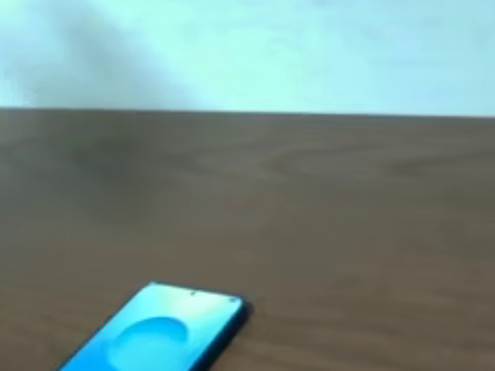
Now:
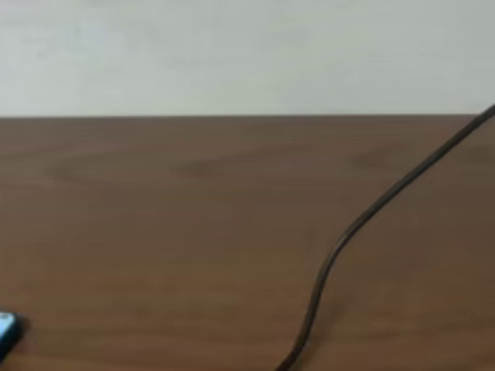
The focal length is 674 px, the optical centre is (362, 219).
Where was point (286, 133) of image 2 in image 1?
out of view
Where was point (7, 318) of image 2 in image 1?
[236, 301]
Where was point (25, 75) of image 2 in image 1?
[251, 74]
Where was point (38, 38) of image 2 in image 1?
[265, 39]
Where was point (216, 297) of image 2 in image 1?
[427, 299]
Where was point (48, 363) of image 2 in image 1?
[271, 348]
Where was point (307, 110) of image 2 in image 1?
out of view
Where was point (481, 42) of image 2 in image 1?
out of view
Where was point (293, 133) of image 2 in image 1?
out of view
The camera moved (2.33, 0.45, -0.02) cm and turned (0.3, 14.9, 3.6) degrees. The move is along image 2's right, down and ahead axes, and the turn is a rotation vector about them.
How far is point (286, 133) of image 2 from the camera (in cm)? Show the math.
In image 1: out of view, so can't triangulate
Depth: about 58.0 cm
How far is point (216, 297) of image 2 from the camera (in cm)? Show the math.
In image 1: (427, 299)
Lens distortion: small
Without the rotation = (427, 299) rotated by (-0.3, -14.9, -3.6) degrees = (256, 305)
Disparity in x = 256 - 216 = 40 px
Pixels from centre = 256 - 362 = -106 px
Depth = (focal length * move right - pixels from centre * move ahead) / disparity = (674 * 2.33 - (-106) * (-0.02)) / 40 = (1570.42 - 2.12) / 40 = 1568.3 / 40 = 39.2 cm
